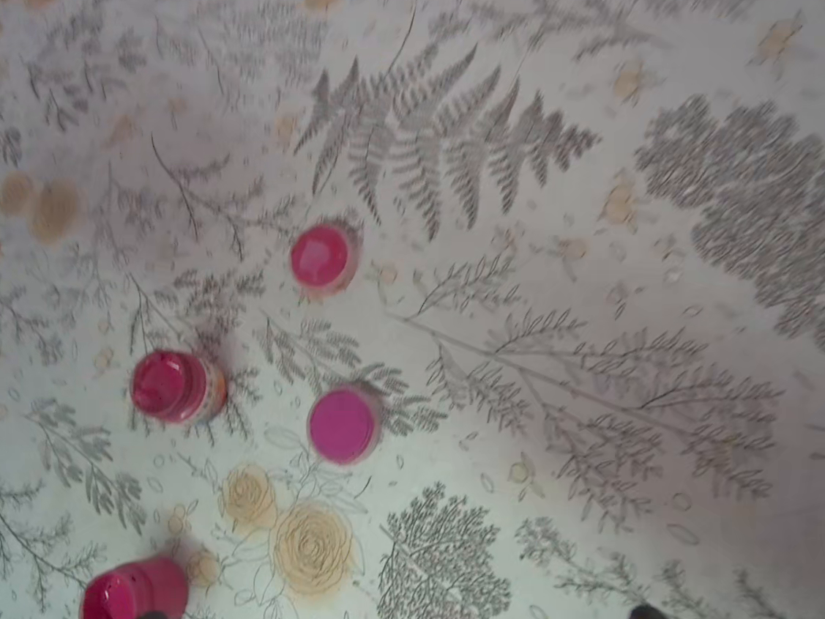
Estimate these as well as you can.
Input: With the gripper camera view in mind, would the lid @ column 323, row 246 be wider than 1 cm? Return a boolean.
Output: True
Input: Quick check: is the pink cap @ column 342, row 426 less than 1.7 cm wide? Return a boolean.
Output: False
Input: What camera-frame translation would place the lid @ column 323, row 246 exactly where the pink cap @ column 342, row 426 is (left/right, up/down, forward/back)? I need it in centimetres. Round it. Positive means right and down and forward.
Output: [+1, +8, -2]
